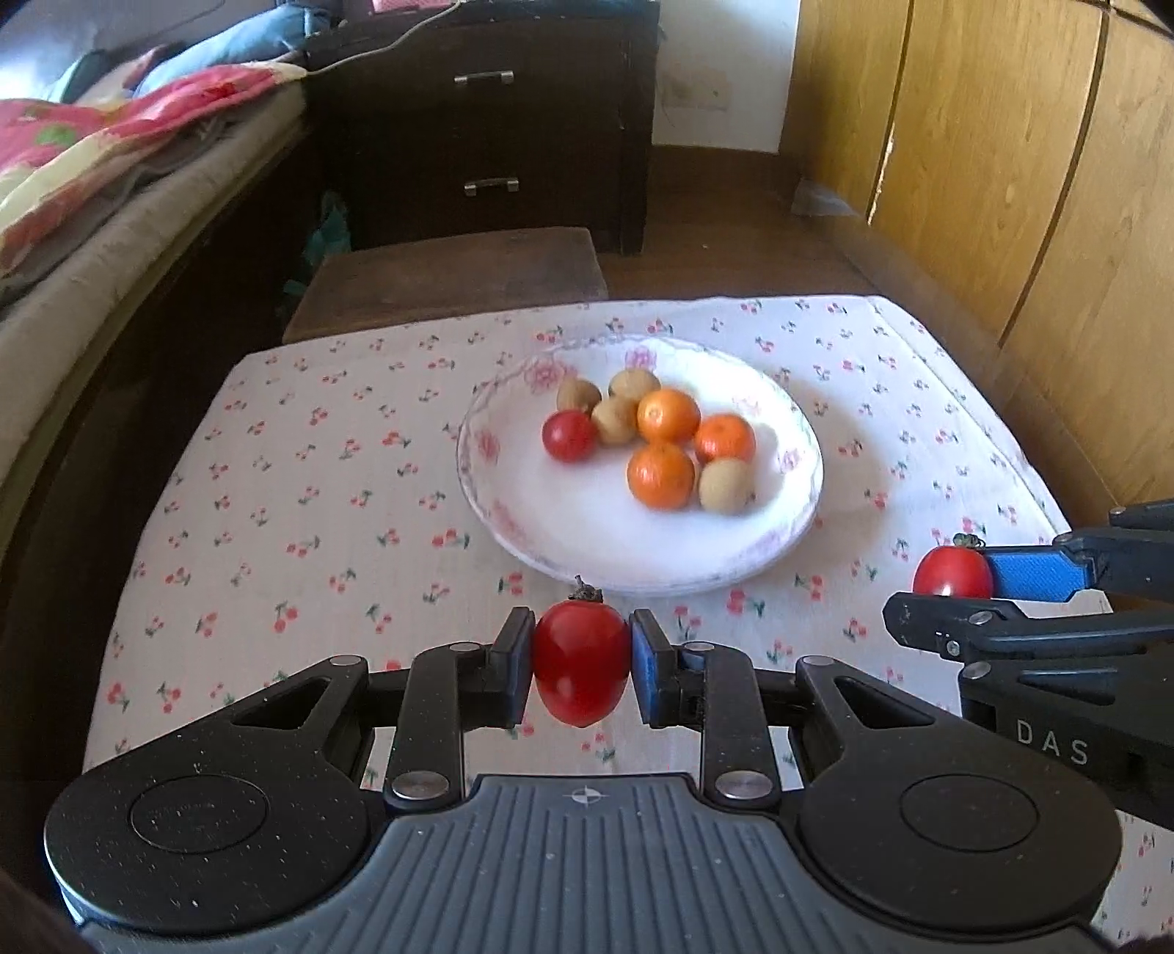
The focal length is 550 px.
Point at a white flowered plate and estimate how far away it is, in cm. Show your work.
Location: (514, 514)
Endpoints: (463, 423), (817, 506)
Span in the image = √((817 - 463)² + (506 - 423)²) = 364 px
Real span ≈ 18.1 cm
Distance = focal length × real span / span in the image = 550 × 18.1 / 364 = 27.3 cm
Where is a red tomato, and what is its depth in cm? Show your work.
Location: (580, 672)
Endpoints: (542, 700), (621, 616)
Span in the image = √((621 - 542)² + (700 - 616)²) = 115 px
Real span ≈ 3.1 cm
Distance = focal length × real span / span in the image = 550 × 3.1 / 115 = 14.8 cm
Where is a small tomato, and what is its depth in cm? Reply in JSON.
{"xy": [569, 435], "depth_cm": 28.2}
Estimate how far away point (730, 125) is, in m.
1.108
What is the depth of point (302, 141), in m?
0.612
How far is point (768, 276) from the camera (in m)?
0.959
